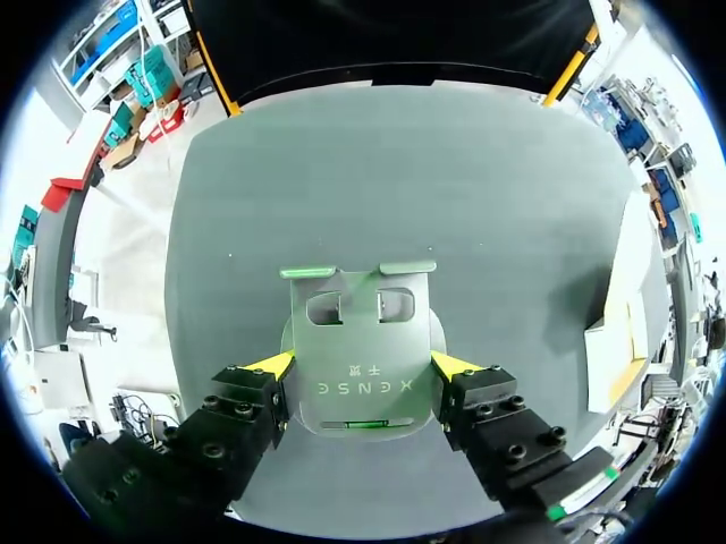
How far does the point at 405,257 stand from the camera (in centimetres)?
24.1

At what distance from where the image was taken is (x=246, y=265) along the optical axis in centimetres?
23.2

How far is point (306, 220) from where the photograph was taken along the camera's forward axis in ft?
0.812

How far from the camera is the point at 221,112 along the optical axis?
1.240 meters

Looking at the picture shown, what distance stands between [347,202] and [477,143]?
217mm

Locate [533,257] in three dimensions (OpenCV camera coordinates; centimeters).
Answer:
(21.3, -1.1, 24.8)

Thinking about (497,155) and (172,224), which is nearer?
(172,224)

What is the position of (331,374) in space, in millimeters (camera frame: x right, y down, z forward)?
(-15, 48, 97)

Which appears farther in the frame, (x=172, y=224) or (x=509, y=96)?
(x=509, y=96)

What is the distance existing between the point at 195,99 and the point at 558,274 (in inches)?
96.37

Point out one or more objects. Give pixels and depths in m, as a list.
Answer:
- metal phone stand (361, 323): 0.101 m

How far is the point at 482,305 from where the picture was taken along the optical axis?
231mm

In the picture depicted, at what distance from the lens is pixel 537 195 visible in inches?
10.79

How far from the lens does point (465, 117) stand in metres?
0.305

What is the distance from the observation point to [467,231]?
0.252 meters

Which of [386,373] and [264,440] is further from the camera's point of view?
[386,373]

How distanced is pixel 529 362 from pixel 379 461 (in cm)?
20.1

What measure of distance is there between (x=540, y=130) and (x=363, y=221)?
419 mm
